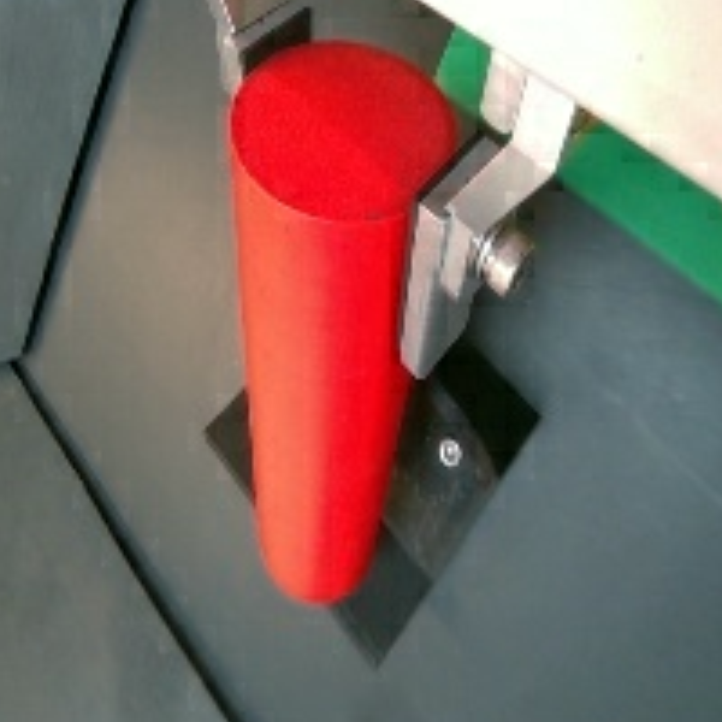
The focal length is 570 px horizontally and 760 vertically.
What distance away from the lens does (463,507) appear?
256 millimetres

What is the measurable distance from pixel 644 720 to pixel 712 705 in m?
0.025

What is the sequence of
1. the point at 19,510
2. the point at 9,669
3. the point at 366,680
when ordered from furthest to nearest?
the point at 19,510 > the point at 9,669 > the point at 366,680

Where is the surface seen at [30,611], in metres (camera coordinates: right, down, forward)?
(-0.212, 0.121, 0.345)

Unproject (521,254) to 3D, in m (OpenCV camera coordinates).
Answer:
(0.029, -0.014, 0.104)

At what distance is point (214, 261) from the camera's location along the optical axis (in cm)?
31.4

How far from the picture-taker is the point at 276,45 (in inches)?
5.36

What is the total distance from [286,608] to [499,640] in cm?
11.8

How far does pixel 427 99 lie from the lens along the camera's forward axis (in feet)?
0.424

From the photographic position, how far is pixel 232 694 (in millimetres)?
341

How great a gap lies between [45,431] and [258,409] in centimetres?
29.7

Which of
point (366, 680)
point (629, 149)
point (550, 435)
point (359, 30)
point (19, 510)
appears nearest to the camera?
point (629, 149)

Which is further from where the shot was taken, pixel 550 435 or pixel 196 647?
pixel 196 647

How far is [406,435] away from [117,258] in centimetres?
20.9

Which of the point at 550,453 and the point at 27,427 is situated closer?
the point at 550,453

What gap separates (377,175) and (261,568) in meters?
0.245

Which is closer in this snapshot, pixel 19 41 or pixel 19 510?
pixel 19 41

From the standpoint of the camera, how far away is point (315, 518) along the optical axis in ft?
0.613

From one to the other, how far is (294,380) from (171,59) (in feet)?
0.771

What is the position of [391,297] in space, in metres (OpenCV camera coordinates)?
(0.007, -0.011, 0.127)

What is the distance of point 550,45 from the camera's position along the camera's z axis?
0.073 meters

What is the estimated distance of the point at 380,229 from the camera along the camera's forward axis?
11.1 cm

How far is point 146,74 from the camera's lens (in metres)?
0.324
